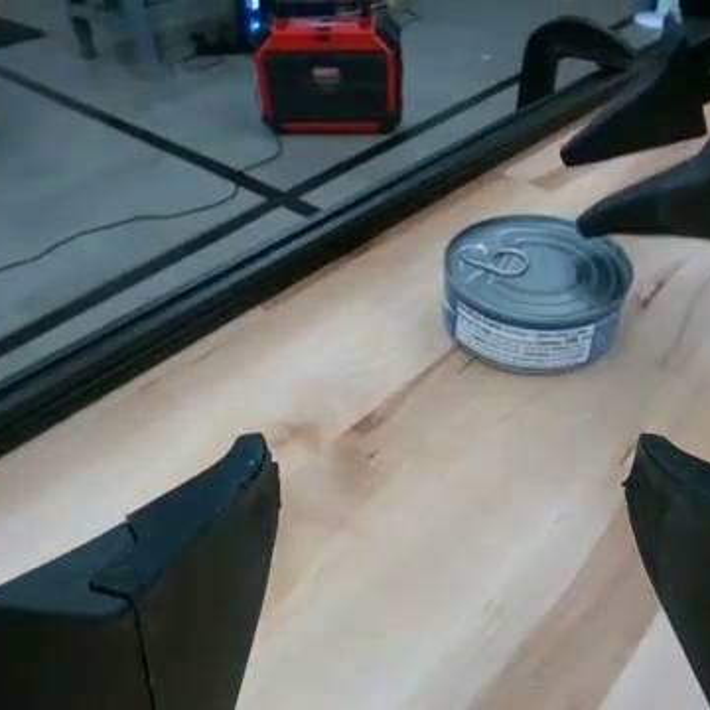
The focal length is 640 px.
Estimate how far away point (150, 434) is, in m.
0.28
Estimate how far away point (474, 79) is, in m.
2.98
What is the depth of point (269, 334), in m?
0.32
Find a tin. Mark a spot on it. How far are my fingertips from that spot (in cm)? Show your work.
Where the fingertips would meet: pixel (452, 472), depth ≈ 11.0 cm
Tin: pixel (537, 296), depth ≈ 28.9 cm
Ahead = object depth − fingertip depth = 28.9 − 11.0 = 17.9 cm
Right of the fingertips ≈ 5.5 cm
Down from the fingertips ≈ -4.8 cm
Total distance = √(ahead² + right² + down²) = √(17.9² + 5.5² + (-4.8)²) = 19.3 cm
